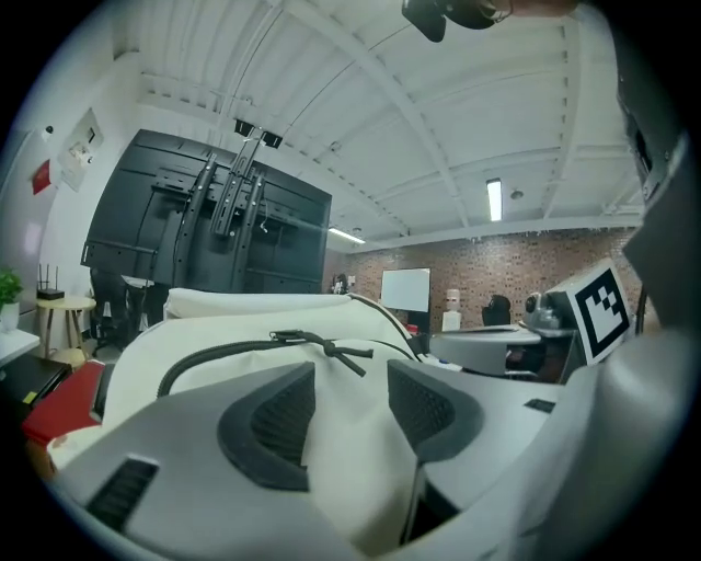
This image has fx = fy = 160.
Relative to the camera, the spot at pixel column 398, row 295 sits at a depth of 12.8 ft.
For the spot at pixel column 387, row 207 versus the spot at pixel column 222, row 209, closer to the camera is the spot at pixel column 222, row 209.
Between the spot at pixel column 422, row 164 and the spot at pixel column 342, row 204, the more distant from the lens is the spot at pixel column 342, row 204.
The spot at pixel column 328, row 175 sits 8.3 ft from the camera.
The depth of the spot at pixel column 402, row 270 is 13.0 ft.
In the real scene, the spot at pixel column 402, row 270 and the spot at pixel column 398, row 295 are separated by 2.1 ft, point to point.
